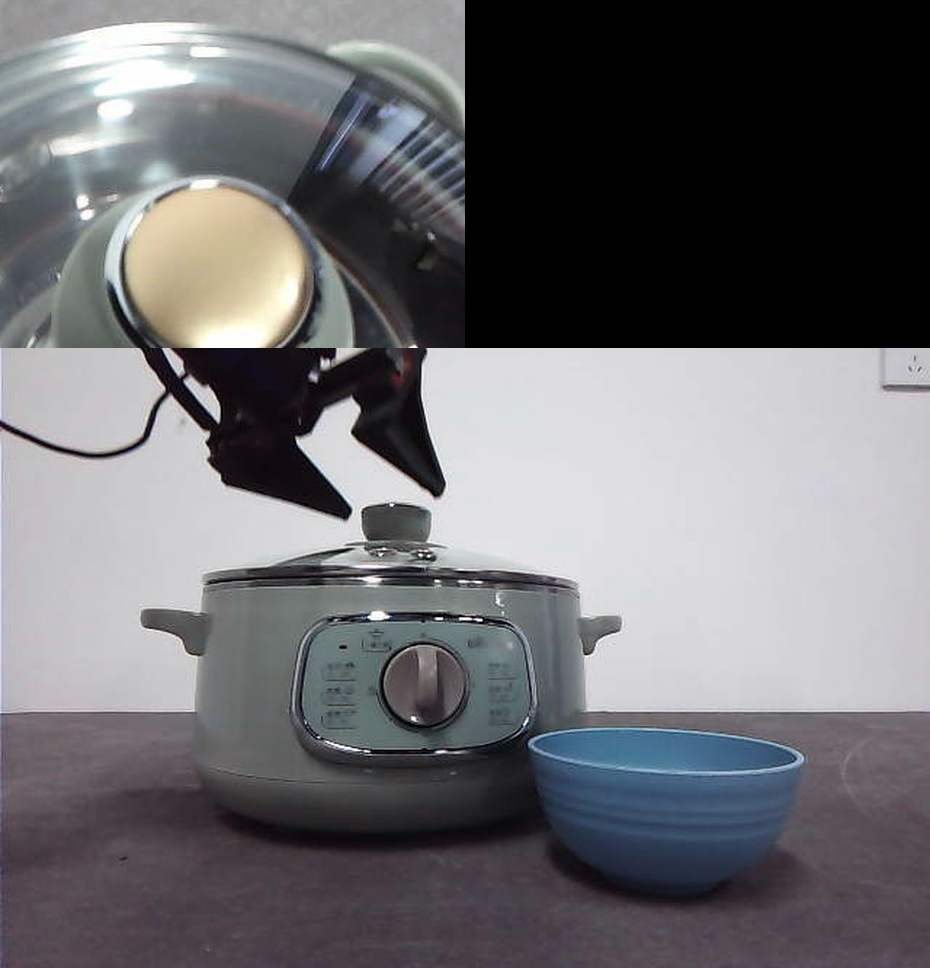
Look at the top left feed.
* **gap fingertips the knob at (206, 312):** 0.6 inches.
